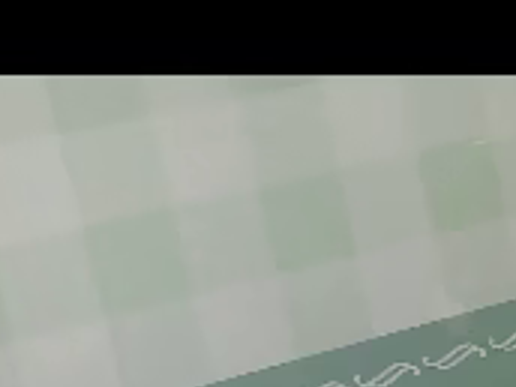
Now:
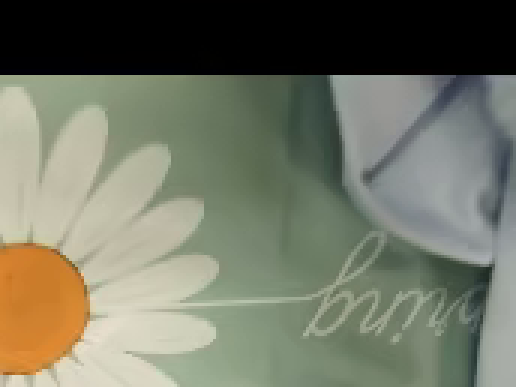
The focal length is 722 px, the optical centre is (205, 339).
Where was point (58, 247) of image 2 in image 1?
out of view
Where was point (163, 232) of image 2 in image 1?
out of view
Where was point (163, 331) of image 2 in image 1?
out of view
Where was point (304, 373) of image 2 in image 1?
out of view
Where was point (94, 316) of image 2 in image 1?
out of view
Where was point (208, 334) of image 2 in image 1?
out of view
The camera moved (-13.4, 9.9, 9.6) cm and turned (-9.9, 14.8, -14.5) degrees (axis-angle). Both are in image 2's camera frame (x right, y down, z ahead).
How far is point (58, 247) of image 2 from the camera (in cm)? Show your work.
In image 1: out of view, so can't triangulate
Depth by eye ~ 20.2 cm
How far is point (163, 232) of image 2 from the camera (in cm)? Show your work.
In image 1: out of view, so can't triangulate
Depth by eye ~ 21.4 cm
